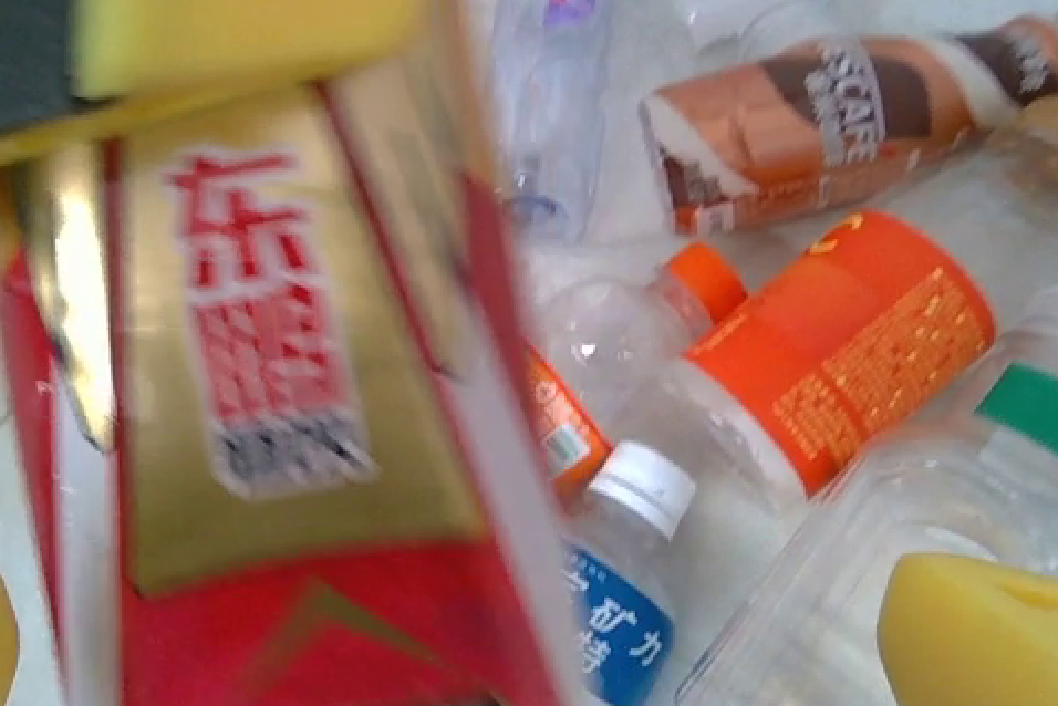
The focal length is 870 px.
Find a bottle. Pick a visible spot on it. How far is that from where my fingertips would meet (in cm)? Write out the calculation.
Where the fingertips would meet: pixel (444, 605), depth ≈ 9.3 cm
Bottle: pixel (556, 3), depth ≈ 38.7 cm
Forward = object depth - fingertip depth = 38.7 - 9.3 = 29.4 cm
Right of the fingertips ≈ 5.5 cm
Down from the fingertips ≈ -15.7 cm
Straight-line distance = √(forward² + right² + down²) = √(29.4² + 5.5² + (-15.7)²) = 33.8 cm
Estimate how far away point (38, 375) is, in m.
0.093
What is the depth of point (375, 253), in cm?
9.6
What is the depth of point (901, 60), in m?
0.292
